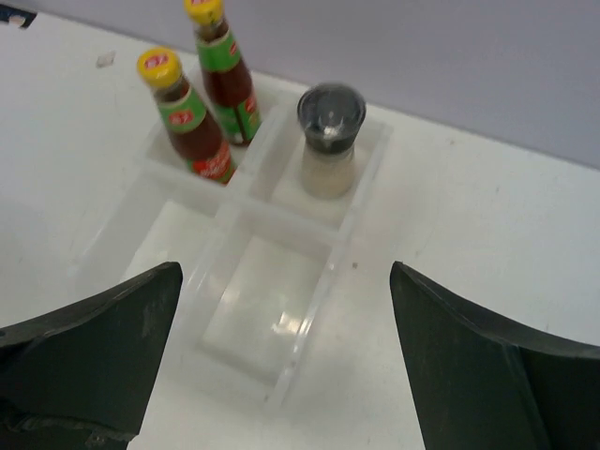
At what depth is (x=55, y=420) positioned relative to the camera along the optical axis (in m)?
0.07

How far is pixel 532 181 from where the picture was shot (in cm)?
44.6

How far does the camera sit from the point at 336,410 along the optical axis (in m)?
0.38

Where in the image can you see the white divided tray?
[309, 305]

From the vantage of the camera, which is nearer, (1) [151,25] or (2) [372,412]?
(2) [372,412]

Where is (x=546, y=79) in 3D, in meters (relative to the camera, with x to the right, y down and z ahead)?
(0.248, -0.153, 0.366)

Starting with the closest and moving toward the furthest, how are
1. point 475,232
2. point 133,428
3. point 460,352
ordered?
point 460,352
point 133,428
point 475,232

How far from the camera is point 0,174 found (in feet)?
1.60

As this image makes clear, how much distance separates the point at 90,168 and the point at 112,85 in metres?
0.13

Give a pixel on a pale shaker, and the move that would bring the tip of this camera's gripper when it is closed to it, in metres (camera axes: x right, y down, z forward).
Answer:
(330,141), offset (0.034, -0.097, 0.183)

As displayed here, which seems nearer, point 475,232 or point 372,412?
point 372,412

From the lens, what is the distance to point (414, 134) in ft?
1.56

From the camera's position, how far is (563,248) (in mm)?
418

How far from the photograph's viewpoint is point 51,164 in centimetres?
48.8

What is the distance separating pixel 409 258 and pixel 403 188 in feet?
0.29

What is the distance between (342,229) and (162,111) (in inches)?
7.64

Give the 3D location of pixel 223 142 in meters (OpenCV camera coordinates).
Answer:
(-0.081, -0.092, 0.387)

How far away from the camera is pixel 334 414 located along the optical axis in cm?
37.6

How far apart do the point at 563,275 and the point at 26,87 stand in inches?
29.73
